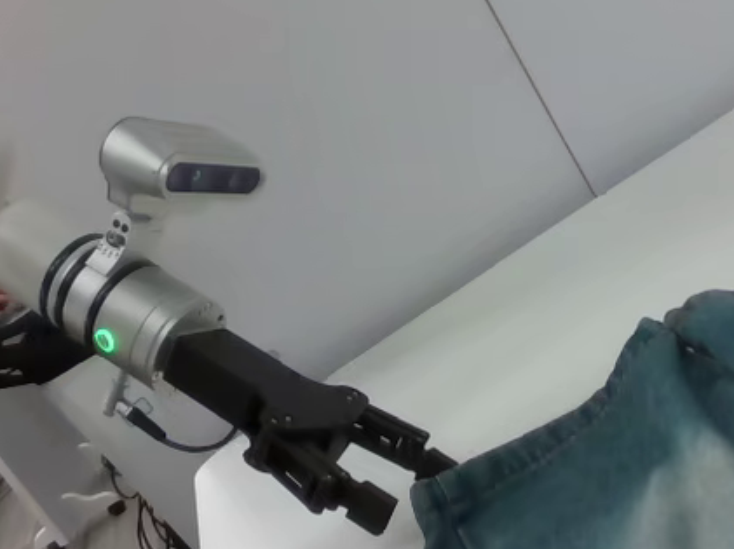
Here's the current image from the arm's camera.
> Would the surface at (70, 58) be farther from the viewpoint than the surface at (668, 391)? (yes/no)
Yes
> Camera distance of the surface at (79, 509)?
Roughly 247.6 centimetres.
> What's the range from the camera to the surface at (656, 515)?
Close to 42.1 centimetres.
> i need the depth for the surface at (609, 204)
80.2 centimetres or so.
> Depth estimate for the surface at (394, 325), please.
About 86.2 centimetres from the camera.
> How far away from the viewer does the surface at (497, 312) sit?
About 74.0 centimetres from the camera.
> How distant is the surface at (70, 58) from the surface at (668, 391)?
Approximately 48.5 centimetres.
